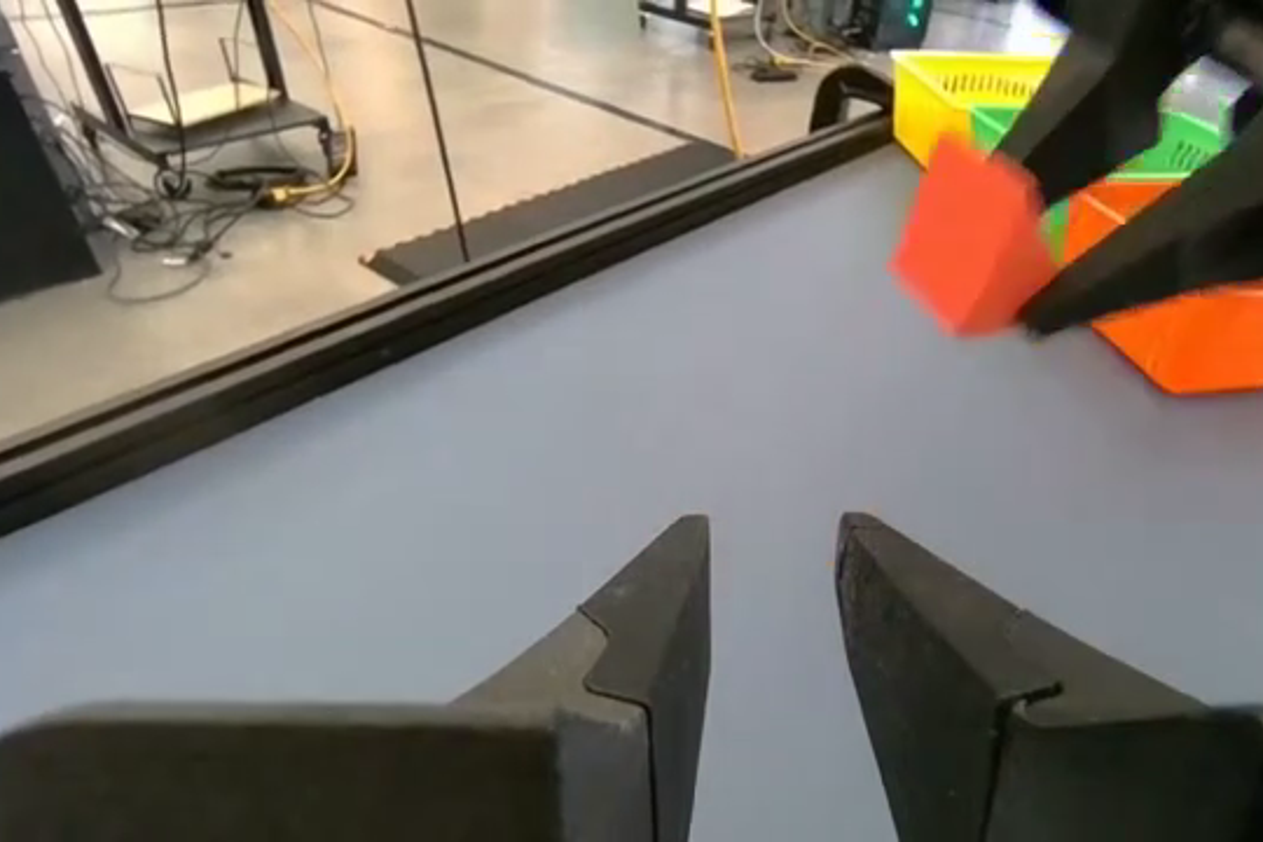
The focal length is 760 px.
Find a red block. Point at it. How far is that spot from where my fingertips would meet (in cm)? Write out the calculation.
Where the fingertips would meet: pixel (771, 561), depth ≈ 11.0 cm
Red block: pixel (971, 260), depth ≈ 17.3 cm
Ahead = object depth - fingertip depth = 17.3 - 11.0 = 6.3 cm
Right of the fingertips ≈ 5.2 cm
Down from the fingertips ≈ -5.8 cm
Total distance = √(ahead² + right² + down²) = √(6.3² + 5.2² + (-5.8)²) = 10.0 cm
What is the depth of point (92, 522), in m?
0.23
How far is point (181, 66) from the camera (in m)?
2.58
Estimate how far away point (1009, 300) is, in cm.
18.2
